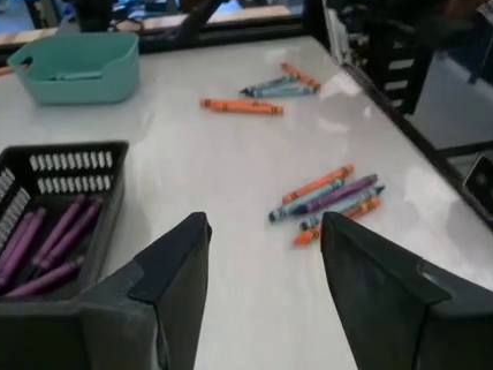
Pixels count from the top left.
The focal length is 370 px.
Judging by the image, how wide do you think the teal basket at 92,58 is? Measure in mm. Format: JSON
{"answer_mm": 153}
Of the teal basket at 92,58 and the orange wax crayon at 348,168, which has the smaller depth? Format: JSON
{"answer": "orange wax crayon"}
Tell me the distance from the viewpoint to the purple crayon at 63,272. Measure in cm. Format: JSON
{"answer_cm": 28.1}
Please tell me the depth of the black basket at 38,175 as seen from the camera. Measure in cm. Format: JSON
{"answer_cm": 34.2}
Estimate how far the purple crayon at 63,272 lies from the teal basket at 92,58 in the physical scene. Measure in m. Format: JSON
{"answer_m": 0.365}
